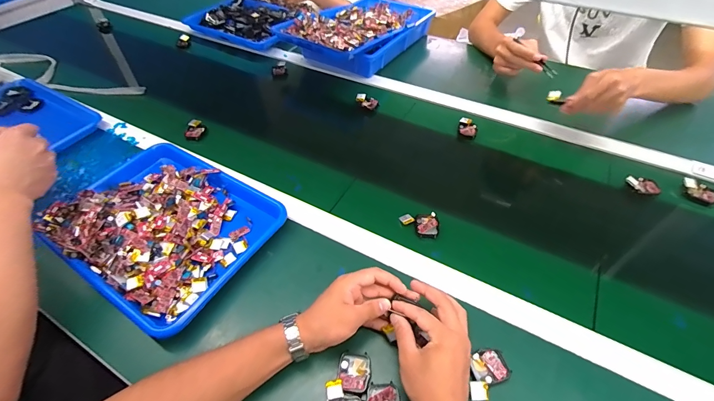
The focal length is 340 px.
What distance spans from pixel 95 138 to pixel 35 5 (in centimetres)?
136.4

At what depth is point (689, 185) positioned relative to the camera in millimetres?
590

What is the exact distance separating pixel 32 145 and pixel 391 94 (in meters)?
0.63

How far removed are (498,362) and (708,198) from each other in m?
0.49

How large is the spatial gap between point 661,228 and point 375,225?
0.64m

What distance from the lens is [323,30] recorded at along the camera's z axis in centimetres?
81.3

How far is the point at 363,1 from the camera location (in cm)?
103.2

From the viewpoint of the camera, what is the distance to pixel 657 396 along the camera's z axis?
39.0 cm

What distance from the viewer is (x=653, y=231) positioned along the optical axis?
0.75 m

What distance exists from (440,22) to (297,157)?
5.898ft

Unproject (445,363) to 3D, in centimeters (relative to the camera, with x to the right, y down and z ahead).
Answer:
(8.8, 16.3, 34.3)

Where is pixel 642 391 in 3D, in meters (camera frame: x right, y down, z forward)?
(0.326, 0.218, 0.395)

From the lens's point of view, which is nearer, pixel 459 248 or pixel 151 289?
pixel 151 289

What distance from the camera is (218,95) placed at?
1992 millimetres

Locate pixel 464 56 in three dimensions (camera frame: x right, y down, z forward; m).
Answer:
(0.290, -0.391, 0.931)

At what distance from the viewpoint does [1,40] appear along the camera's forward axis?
104.6 cm

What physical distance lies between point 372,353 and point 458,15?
7.433ft

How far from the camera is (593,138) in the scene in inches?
27.47

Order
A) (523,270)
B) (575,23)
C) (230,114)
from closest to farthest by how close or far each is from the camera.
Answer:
(523,270)
(575,23)
(230,114)

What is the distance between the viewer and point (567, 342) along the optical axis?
0.43m

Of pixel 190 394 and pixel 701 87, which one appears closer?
pixel 190 394

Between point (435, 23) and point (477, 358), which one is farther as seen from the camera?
point (435, 23)

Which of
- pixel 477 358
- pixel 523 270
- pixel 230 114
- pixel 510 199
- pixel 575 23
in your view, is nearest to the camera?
pixel 477 358
